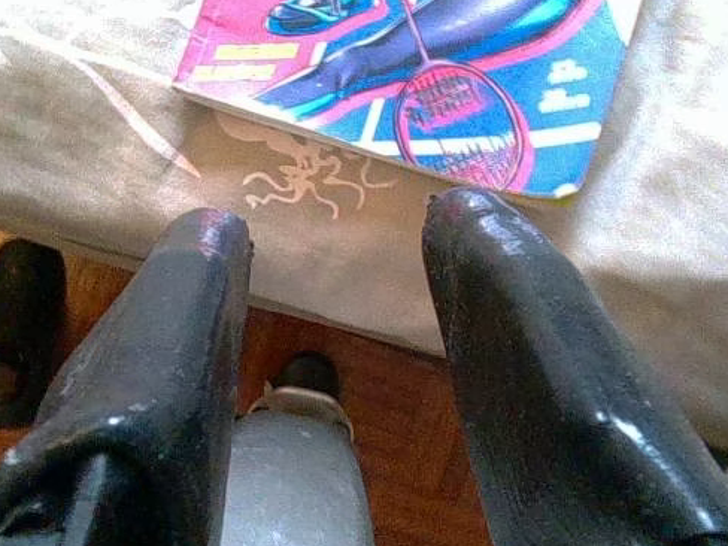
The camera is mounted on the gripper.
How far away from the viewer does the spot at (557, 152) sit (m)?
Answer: Roughly 0.213 metres.
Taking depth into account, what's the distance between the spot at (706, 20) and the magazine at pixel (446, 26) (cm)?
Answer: Roughly 9.8 centimetres.
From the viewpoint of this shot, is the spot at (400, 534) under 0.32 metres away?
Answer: No.
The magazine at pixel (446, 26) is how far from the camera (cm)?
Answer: Roughly 21.0 centimetres.
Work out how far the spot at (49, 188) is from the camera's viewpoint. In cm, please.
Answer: Roughly 23.6 centimetres.
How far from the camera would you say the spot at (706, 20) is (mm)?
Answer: Roughly 226 millimetres.
